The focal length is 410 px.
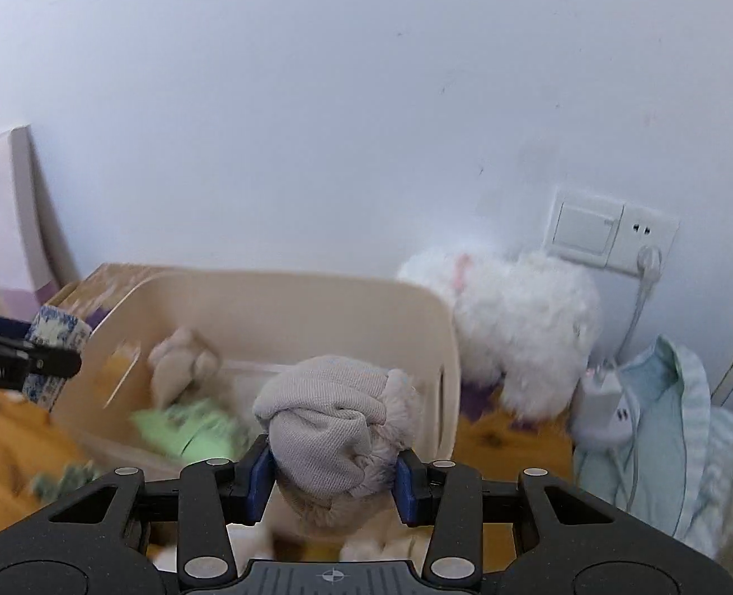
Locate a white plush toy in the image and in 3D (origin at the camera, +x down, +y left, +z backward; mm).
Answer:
(520,326), at (23, -137, -356)

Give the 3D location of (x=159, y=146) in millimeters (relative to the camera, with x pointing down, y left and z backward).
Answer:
(-217, 277, -504)

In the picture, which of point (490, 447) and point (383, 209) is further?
point (383, 209)

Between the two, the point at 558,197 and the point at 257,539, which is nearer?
the point at 257,539

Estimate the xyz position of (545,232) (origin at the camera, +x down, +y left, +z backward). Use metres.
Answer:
(-0.081, -0.213, -0.467)

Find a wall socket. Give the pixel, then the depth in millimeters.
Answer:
[610,231], 435 millimeters

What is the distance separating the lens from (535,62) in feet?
1.184

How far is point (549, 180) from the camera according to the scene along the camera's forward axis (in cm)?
43.1

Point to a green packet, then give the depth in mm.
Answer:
[190,433], 283 mm

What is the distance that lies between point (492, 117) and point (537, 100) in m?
0.055

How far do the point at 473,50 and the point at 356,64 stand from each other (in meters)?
0.124

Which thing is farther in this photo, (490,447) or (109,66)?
(109,66)

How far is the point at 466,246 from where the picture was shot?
50.3cm

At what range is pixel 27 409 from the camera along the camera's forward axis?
1.254 feet

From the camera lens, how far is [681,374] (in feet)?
1.269

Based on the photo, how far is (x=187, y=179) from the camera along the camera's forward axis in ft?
1.733

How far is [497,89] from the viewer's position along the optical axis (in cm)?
38.9

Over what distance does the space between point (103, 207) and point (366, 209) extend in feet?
1.426

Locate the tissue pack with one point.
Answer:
[56, 338]

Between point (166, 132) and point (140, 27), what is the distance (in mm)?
159

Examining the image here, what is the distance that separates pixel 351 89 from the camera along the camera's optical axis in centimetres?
42.3
